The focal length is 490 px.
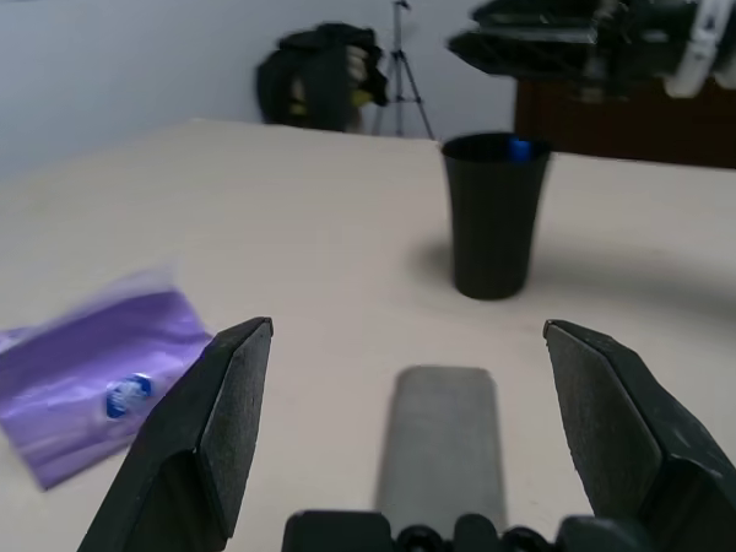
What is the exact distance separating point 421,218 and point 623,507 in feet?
1.499

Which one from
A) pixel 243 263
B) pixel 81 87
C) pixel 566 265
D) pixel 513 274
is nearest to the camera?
pixel 513 274

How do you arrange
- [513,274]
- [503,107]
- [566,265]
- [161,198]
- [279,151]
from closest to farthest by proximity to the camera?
[513,274], [566,265], [161,198], [279,151], [503,107]

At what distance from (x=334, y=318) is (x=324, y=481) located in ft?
0.485

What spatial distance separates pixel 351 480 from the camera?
24.8 centimetres

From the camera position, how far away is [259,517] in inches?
9.21

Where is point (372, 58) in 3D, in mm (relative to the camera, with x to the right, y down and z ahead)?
(16, -780, 1715)

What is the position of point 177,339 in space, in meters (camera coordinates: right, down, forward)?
(-0.113, 0.037, 0.280)

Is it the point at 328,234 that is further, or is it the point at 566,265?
the point at 328,234

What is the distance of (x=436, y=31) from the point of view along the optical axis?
7.517 feet

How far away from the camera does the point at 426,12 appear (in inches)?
89.33

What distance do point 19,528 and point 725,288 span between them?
0.484 meters

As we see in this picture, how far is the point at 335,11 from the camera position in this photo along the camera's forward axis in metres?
2.027

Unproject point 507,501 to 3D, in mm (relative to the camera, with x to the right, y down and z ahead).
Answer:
(68, 110, 231)

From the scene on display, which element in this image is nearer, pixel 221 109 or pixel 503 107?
pixel 221 109

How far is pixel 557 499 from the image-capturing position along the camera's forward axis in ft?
0.756

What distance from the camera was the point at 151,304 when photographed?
290 millimetres

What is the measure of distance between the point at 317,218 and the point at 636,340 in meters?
0.345

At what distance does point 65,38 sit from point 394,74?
1577 mm

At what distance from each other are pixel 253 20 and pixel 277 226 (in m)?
1.456

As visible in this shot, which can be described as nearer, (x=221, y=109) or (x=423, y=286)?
(x=423, y=286)

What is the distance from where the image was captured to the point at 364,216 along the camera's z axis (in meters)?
0.541

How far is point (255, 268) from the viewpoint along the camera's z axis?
45.7 cm
